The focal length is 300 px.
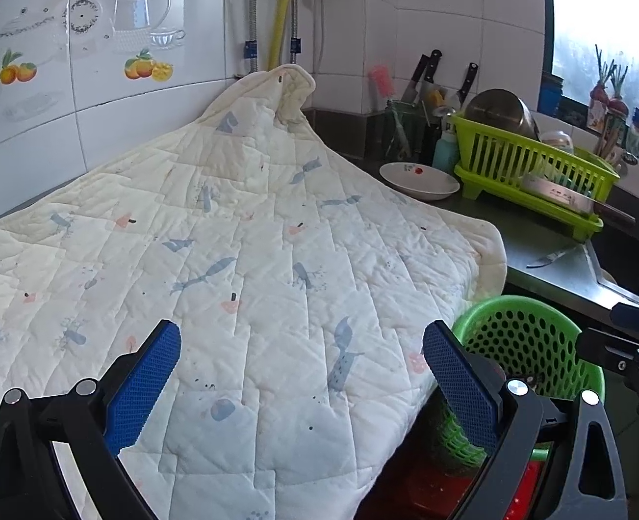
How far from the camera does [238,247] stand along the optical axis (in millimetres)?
423

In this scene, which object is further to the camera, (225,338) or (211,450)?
(225,338)

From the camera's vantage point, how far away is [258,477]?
185mm

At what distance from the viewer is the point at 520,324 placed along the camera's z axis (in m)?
0.42

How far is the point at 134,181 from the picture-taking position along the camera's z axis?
0.43m

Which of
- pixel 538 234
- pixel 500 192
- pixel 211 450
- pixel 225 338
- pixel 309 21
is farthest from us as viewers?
pixel 309 21

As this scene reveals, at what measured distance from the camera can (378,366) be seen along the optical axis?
27.7 cm

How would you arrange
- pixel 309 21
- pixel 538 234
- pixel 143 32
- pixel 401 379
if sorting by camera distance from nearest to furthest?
1. pixel 401 379
2. pixel 143 32
3. pixel 538 234
4. pixel 309 21

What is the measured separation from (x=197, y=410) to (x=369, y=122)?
0.76 meters

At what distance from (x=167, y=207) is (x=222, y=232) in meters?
0.12

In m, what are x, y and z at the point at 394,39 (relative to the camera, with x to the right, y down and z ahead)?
(0.246, -0.679, 0.742)

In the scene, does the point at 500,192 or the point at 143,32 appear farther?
the point at 500,192

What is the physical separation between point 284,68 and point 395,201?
32.7 cm

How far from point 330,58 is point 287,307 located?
70.2 centimetres

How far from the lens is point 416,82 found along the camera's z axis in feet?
2.64

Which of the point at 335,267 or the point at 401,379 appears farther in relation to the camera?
the point at 335,267

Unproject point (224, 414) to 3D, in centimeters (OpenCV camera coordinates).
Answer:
(-7.8, 13.3, 22.6)

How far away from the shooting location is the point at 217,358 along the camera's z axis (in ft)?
0.90

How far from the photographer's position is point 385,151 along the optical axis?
82.7 cm

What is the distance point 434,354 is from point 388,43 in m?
0.94

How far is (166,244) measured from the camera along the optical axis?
0.42m

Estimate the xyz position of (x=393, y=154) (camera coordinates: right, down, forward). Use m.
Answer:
(0.215, -0.300, 0.816)

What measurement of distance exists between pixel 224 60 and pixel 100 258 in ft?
1.51
